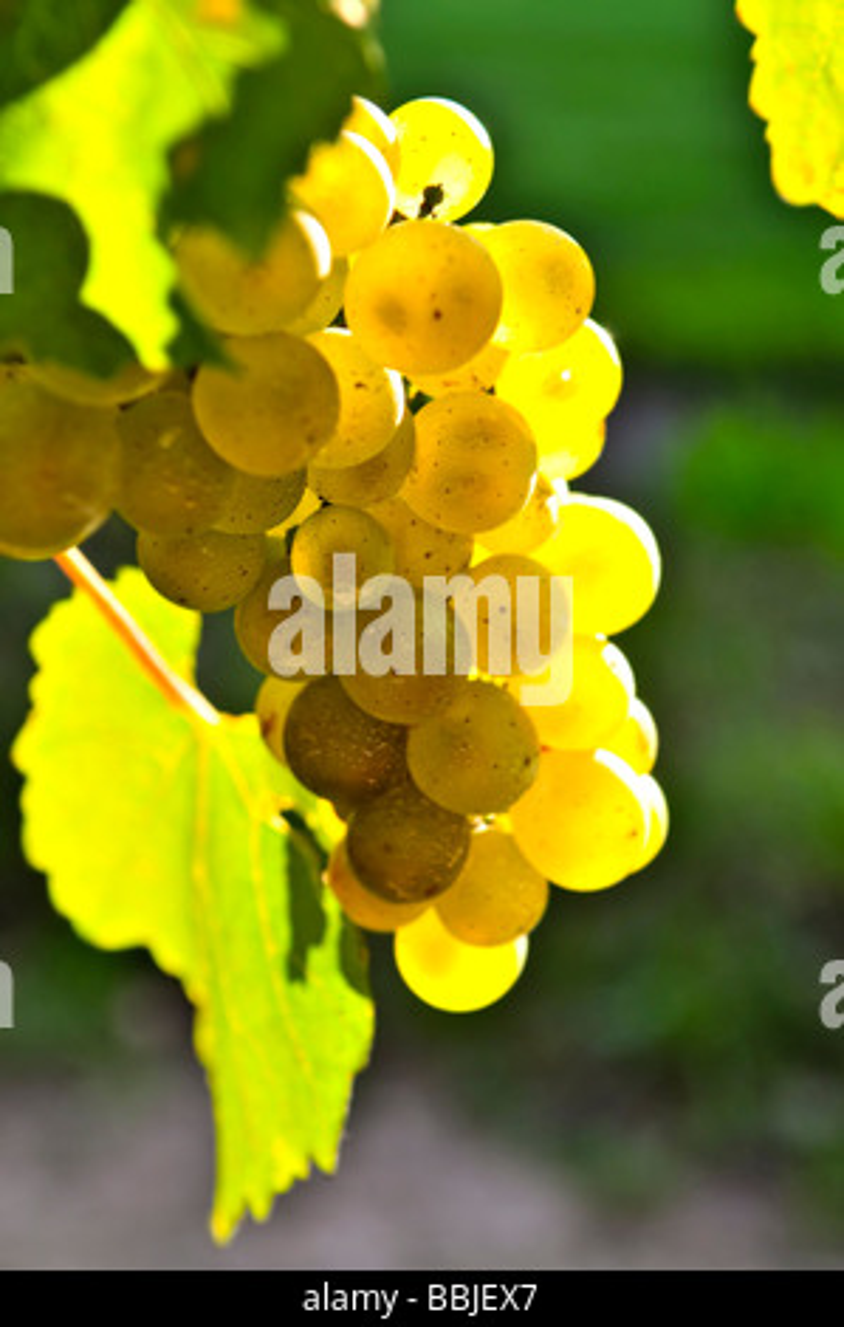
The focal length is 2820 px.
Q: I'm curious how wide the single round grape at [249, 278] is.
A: 1.2 centimetres
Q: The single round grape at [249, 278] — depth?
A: 23.0 centimetres
